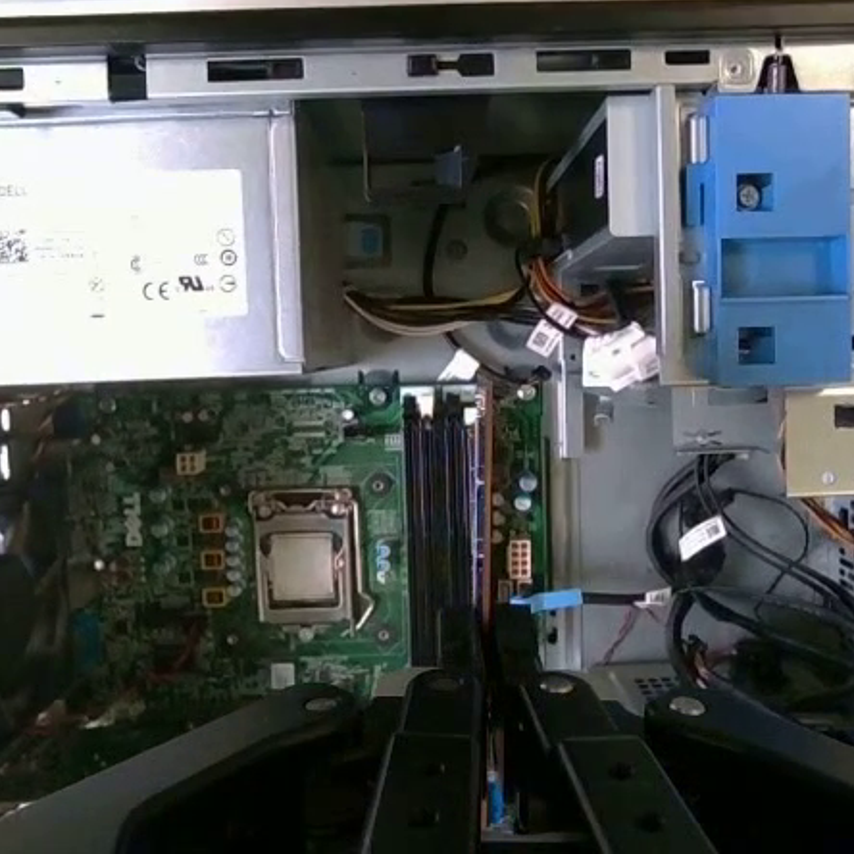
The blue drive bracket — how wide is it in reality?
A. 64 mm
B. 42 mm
B. 42 mm

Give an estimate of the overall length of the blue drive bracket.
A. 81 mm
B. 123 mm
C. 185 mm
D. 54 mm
A. 81 mm

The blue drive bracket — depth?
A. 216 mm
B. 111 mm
A. 216 mm

